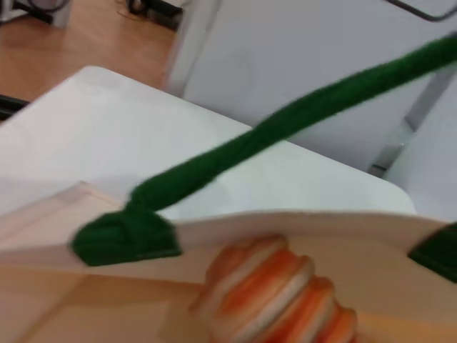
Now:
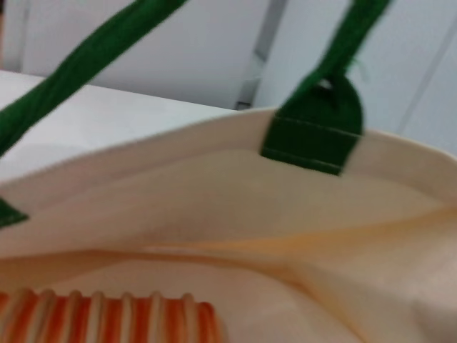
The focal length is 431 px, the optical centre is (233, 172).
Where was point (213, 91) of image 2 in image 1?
[350, 149]
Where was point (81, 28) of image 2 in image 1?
[244, 70]
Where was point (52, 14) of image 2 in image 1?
[223, 53]
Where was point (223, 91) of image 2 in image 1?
[360, 151]
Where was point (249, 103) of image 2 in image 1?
[385, 169]
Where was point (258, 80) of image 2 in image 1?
[401, 147]
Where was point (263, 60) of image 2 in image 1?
[412, 129]
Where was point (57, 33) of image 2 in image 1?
[222, 70]
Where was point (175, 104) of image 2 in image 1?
[311, 156]
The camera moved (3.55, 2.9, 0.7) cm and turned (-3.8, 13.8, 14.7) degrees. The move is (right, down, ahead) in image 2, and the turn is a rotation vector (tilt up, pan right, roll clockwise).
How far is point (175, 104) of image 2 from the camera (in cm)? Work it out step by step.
Match in image 1: (311, 156)
Lens distortion: small
Corrected for the turn = (311, 156) rotated by (3.8, -13.8, -14.7) degrees = (197, 122)
Disparity in x = 197 - 175 = 22 px
Pixels from centre = 197 - 233 = -36 px
Depth = (focal length * move right - pixels from centre * move ahead) / disparity = (431 * 3.55 - (-36) * 0.7) / 22 = (1530.05 - (-25.2)) / 22 = 1555.25 / 22 = 70.7 cm
